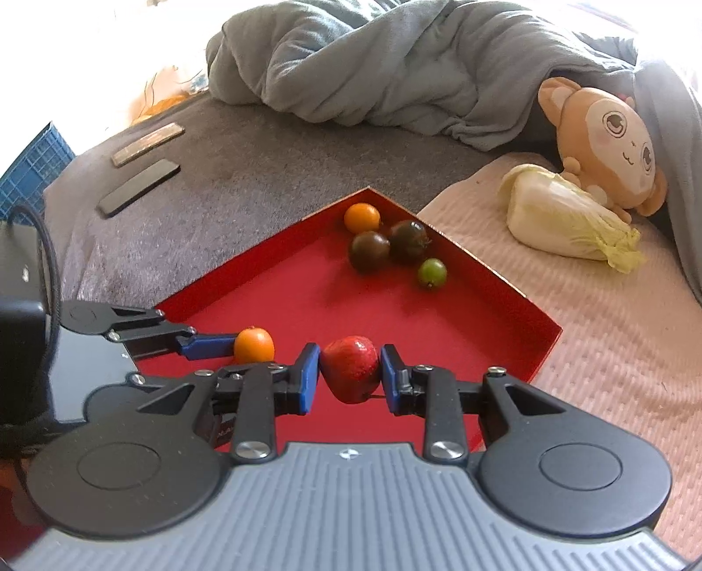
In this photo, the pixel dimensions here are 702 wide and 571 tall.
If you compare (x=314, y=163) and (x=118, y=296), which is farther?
(x=314, y=163)

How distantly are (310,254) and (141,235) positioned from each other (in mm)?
235

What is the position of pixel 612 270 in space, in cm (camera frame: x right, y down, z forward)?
(30.6, -0.4, 29.2)

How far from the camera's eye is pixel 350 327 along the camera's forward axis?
0.270m

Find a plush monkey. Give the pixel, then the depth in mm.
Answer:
(610, 141), 282 mm

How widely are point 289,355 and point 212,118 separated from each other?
1.909 ft

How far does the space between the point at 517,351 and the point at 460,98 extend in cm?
39.7

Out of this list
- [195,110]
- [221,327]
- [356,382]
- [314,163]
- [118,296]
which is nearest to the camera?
[356,382]

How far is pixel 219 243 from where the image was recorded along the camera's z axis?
13.42 inches

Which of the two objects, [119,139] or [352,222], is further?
[119,139]

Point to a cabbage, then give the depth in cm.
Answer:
(566,218), 27.9 cm

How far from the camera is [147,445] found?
0.050m

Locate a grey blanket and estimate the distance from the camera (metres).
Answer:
(373, 62), 0.401 metres

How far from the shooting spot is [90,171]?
50.7 cm

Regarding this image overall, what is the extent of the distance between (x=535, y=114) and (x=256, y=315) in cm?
46.3

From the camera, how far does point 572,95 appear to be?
314 millimetres

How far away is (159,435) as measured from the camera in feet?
0.178

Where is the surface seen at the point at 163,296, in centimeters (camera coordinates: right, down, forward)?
(-18.8, 2.2, 29.3)

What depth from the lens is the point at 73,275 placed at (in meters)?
0.322

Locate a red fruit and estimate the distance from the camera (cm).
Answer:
(351,367), 12.8 cm

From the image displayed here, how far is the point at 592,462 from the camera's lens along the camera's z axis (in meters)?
0.043
